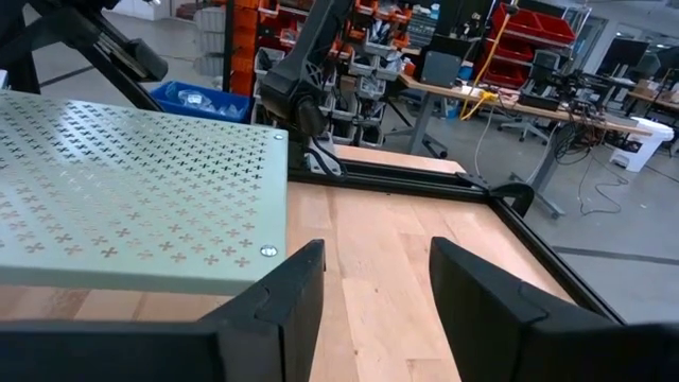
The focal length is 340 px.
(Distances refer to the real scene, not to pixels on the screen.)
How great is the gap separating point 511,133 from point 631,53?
4.775 feet

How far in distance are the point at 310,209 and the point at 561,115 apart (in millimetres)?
2334

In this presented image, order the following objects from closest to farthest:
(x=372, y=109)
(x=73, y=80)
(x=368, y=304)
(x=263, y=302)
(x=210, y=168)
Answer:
1. (x=263, y=302)
2. (x=210, y=168)
3. (x=368, y=304)
4. (x=372, y=109)
5. (x=73, y=80)

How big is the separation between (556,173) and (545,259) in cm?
343.4

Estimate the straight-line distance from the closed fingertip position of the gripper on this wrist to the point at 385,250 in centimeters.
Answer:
34.1

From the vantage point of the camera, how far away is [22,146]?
233mm

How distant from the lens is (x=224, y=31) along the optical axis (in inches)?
82.84

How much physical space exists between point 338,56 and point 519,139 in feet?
9.877

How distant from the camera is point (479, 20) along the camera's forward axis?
3455 millimetres

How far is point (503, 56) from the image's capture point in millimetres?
3402

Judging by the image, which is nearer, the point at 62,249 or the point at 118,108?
the point at 62,249

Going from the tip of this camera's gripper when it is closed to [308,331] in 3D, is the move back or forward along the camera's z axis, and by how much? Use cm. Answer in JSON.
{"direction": "back", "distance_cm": 3.0}

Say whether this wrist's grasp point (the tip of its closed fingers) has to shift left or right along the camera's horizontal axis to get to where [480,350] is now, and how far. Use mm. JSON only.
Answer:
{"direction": "right", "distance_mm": 20}

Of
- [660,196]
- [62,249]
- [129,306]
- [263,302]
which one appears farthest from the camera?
[660,196]

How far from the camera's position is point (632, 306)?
1.797m

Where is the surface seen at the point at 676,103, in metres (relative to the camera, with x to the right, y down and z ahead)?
(4.094, -1.094, 4.129)

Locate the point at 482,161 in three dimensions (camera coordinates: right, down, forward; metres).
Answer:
(1.284, -0.284, 3.097)

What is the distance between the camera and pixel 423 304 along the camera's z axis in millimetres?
373

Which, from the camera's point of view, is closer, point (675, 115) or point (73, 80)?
point (73, 80)

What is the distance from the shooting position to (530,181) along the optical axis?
2786 millimetres

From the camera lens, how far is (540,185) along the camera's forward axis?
270.9 cm

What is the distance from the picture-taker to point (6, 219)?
17.3 centimetres

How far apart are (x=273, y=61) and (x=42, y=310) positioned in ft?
6.300

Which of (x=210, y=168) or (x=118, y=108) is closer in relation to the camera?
(x=210, y=168)

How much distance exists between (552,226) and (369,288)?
2.513 metres

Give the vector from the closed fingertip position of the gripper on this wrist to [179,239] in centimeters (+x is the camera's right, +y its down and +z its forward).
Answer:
(-9.8, 0.7, 7.6)

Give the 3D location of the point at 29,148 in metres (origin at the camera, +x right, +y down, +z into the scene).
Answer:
(-0.216, -0.031, 0.233)
